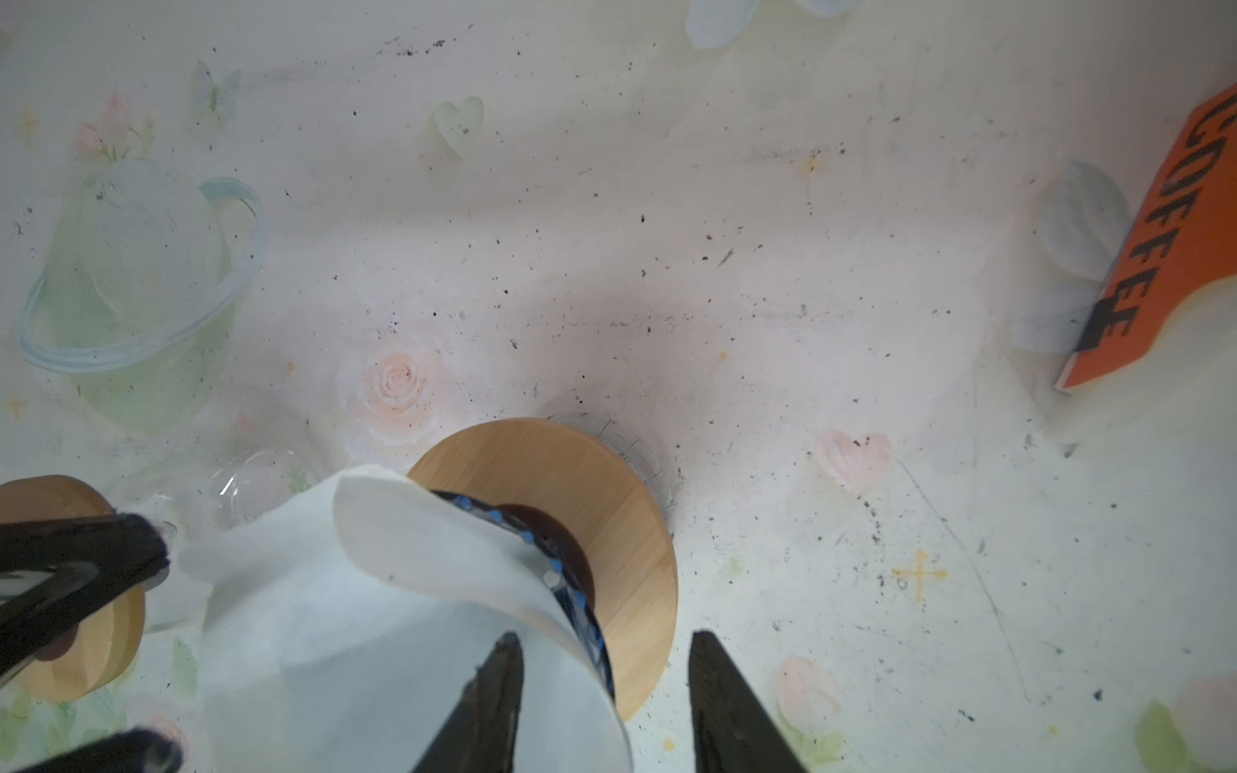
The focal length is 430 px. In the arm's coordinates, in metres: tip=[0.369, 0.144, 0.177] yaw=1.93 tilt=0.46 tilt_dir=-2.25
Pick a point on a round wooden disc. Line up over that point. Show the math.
Round wooden disc: at (530, 462)
Where the gripper would land: (643, 548)
Error right in the picture ≈ -0.042 m
Error up in the picture ≈ 0.027 m
Picture right, in the arm's axes = (cos(yaw), sin(yaw)) = (cos(1.93), sin(1.93)) = (-0.352, 0.936)
Picture up, in the arm's axes = (-sin(yaw), cos(yaw)) = (-0.936, -0.352)
Move = error right × picture right + error up × picture up = -0.042 × (-0.352, 0.936) + 0.027 × (-0.936, -0.352) = (-0.010, -0.049) m
New position = tip + move = (0.369, 0.144) + (-0.010, -0.049) = (0.359, 0.095) m
Length of the move = √((-0.010)² + (-0.049)²) = 0.050 m
Lined up already (within 0.02 m)? 0.050 ≥ 0.02, so no
